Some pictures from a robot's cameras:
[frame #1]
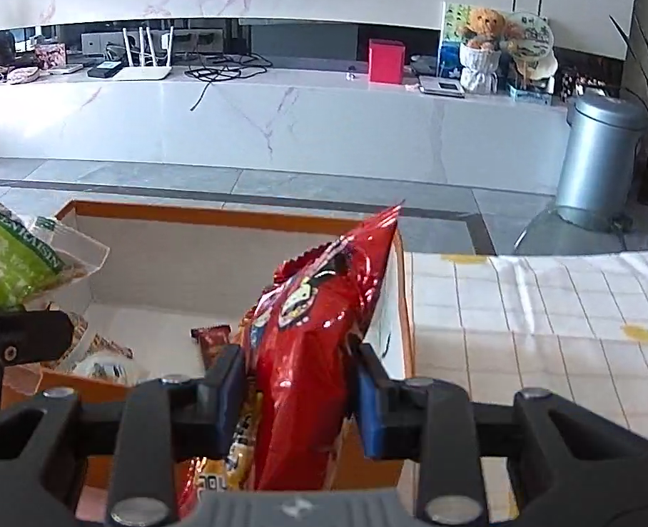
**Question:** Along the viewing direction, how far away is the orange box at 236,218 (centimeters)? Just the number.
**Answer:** 44.0

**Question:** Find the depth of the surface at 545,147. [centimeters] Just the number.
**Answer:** 166.1

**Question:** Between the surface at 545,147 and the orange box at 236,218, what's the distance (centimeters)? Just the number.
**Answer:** 151.0

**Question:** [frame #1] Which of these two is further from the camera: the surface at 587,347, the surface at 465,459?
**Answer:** surface at 587,347

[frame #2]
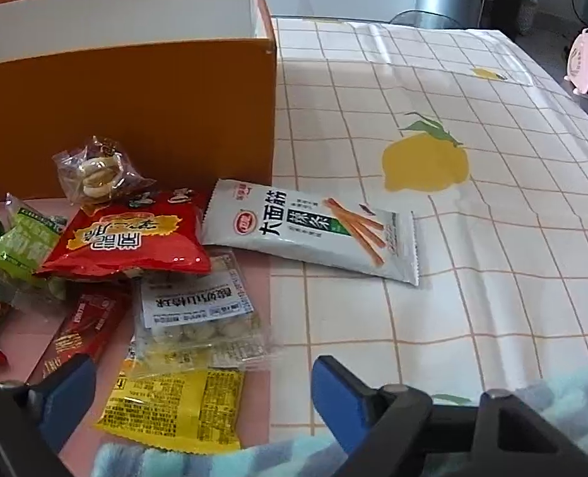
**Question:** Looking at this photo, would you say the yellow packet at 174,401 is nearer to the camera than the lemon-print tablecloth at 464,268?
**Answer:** Yes

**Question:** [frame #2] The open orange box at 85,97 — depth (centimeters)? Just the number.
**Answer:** 26.1

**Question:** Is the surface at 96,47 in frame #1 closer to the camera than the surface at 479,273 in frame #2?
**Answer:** No

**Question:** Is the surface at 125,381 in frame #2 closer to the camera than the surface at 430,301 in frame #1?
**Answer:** Yes

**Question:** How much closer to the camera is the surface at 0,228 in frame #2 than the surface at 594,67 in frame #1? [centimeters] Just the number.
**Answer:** 144.1

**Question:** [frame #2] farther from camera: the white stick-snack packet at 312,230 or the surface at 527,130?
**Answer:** surface at 527,130

